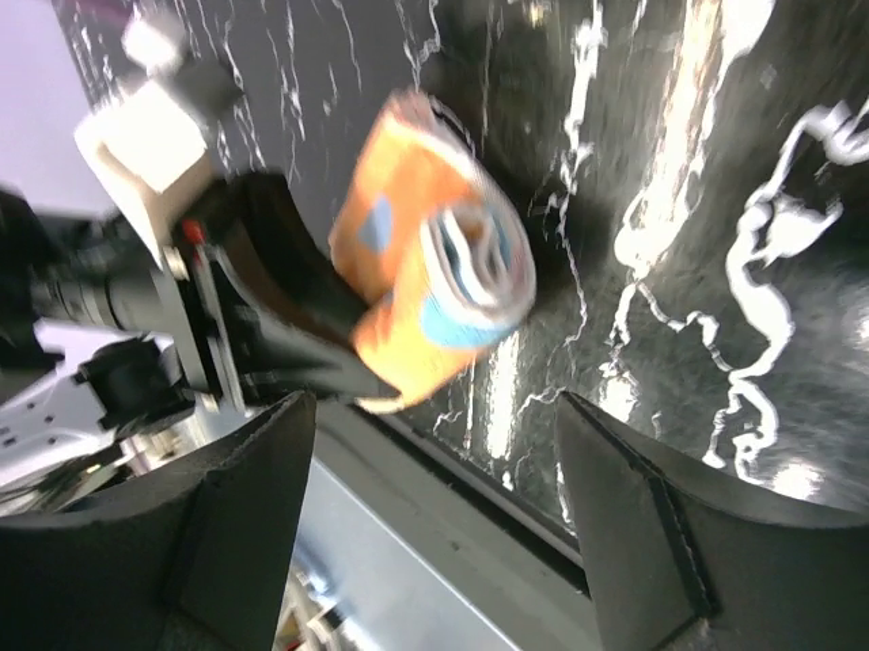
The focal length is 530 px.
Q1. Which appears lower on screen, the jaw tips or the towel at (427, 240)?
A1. The jaw tips.

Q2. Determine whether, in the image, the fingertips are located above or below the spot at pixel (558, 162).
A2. Below.

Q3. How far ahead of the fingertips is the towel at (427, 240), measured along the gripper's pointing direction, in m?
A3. About 0.068 m.

